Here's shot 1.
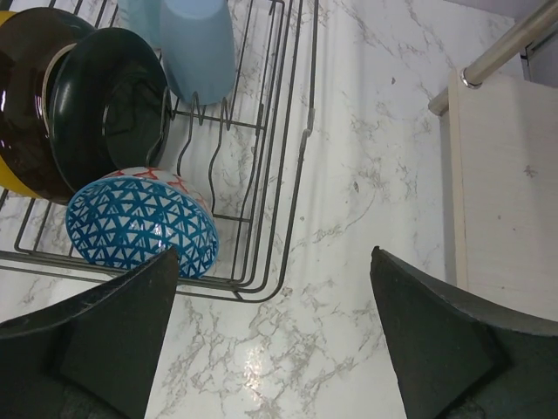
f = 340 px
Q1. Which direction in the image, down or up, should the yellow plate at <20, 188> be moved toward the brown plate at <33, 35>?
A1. up

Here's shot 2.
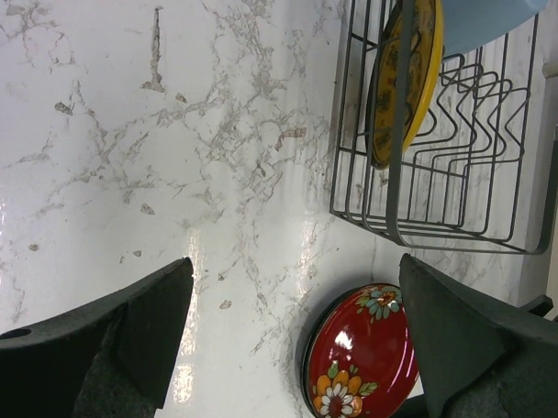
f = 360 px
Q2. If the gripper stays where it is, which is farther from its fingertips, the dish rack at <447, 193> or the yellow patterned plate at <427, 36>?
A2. the dish rack

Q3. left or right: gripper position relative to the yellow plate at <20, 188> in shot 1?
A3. right

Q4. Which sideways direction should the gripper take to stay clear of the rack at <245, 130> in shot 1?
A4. right

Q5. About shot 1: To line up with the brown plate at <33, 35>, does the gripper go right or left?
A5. left

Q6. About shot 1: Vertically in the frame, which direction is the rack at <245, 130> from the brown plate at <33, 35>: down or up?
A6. down

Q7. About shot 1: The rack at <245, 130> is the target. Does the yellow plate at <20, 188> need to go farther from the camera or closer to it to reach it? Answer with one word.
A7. farther

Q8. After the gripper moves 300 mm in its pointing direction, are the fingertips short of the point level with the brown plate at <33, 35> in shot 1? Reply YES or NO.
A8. NO

